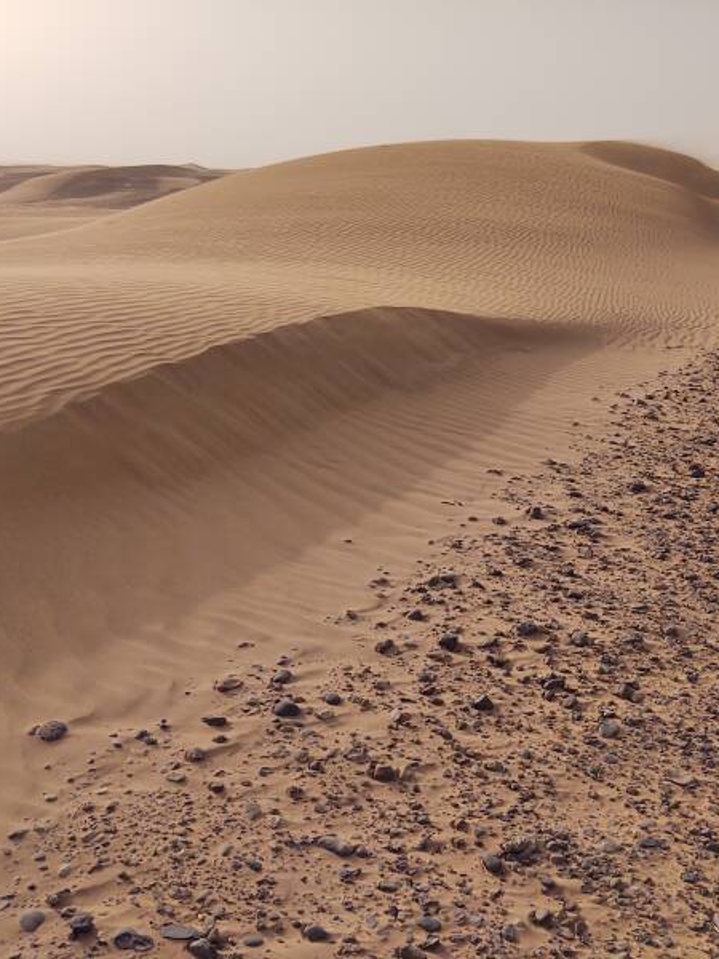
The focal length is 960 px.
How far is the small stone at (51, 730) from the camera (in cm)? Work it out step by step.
Edge pixels: (30, 735), (68, 727)
Physical size ~ 17.2 cm
Apparent size = sqrt((68 - 30)**2 + (735 - 727)**2) = 39 px
Distance from the camera = focal length * physical size / apparent size = 960 * 17.2 / 39 = 423.4 cm
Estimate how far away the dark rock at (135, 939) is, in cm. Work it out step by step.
Edge pixels: (112, 938), (153, 942)
Physical size ~ 13.2 cm
Apparent size = sqrt((153 - 112)**2 + (942 - 938)**2) = 41 px
Distance from the camera = focal length * physical size / apparent size = 960 * 13.2 / 41 = 309.1 cm
